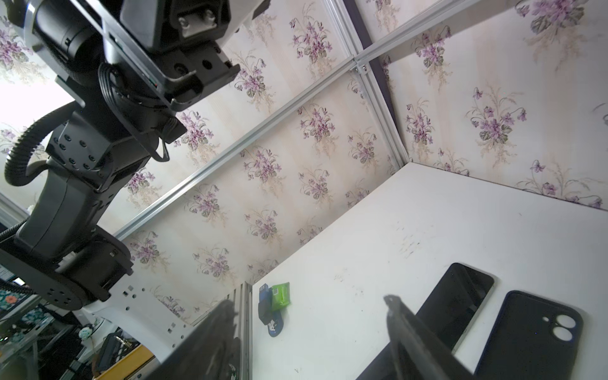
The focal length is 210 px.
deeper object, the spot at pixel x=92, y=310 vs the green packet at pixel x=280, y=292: The green packet at pixel x=280, y=292
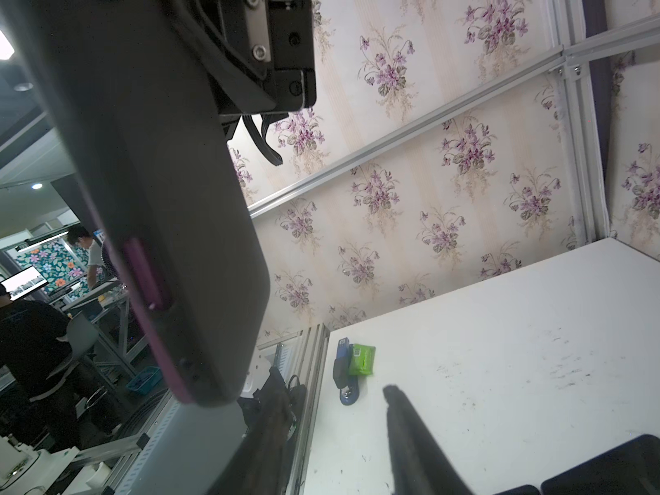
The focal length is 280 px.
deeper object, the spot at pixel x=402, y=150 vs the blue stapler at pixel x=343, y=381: The spot at pixel x=402, y=150
